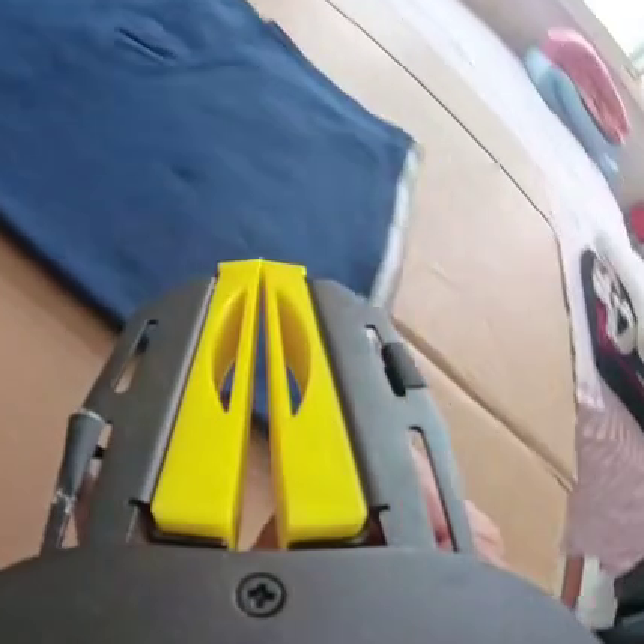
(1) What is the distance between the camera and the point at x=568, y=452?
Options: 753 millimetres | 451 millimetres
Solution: 753 millimetres
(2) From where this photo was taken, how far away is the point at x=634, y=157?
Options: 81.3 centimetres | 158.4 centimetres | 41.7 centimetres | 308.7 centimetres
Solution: 308.7 centimetres
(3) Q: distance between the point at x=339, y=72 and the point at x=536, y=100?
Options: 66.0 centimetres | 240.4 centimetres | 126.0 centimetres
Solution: 240.4 centimetres
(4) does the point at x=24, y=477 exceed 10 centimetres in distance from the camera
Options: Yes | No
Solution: Yes
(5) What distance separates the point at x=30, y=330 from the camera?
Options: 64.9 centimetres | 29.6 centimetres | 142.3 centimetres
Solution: 29.6 centimetres
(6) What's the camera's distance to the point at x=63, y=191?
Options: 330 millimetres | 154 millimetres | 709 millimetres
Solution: 330 millimetres
